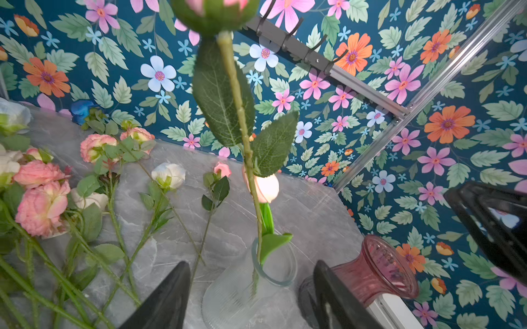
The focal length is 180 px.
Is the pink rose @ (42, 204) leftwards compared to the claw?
Yes
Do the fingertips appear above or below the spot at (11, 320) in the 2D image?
Above.
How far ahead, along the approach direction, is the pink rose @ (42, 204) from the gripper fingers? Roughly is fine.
0.15 metres.
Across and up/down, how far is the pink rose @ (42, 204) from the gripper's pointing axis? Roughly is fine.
0.30 metres to the left, 0.08 metres down.
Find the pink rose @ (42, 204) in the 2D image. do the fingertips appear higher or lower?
Lower.
